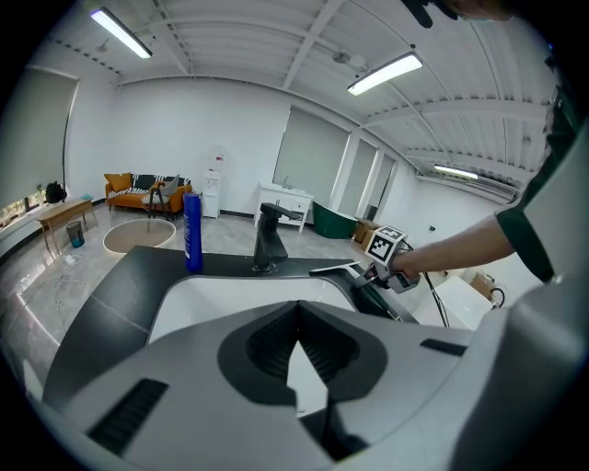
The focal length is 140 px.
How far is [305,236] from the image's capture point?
2554mm

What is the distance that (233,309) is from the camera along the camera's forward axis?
0.264 m

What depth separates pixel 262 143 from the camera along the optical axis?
2218mm

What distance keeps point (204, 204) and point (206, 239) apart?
2.791 feet

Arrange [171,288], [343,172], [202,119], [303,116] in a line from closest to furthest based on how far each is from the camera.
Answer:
[171,288]
[202,119]
[303,116]
[343,172]

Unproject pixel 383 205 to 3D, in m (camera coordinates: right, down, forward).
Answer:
(2.540, -0.871, 3.584)

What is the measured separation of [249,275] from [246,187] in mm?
2508

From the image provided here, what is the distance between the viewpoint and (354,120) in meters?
2.225

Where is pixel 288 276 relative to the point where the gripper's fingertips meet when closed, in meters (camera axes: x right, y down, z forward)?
(-0.026, 0.056, 0.252)

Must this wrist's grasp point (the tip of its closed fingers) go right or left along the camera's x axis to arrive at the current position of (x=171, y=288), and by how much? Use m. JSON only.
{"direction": "left", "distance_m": 0.259}

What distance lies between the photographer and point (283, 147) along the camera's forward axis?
239.9 centimetres

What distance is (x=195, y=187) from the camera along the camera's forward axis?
2.161 meters

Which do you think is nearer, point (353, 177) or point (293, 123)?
point (293, 123)

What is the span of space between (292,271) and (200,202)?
0.286 metres

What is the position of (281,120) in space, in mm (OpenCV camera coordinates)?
(-262, -2130, 2113)

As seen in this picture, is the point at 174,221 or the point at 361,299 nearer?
the point at 361,299

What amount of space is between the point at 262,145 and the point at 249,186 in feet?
2.591

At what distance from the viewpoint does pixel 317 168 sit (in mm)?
2770

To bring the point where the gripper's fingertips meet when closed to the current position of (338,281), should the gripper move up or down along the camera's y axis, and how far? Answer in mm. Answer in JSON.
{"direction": "down", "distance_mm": 85}

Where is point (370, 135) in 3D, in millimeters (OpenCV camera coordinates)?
(1752, -2343, 2601)

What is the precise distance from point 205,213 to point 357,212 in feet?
11.500

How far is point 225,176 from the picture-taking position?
7.421ft

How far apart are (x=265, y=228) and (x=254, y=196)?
2497 millimetres

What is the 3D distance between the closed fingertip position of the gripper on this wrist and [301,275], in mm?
277

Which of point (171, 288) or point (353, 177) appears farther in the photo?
point (353, 177)

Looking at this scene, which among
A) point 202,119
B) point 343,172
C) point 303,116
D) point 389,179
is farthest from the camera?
point 389,179

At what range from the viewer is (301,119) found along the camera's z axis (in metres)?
2.233
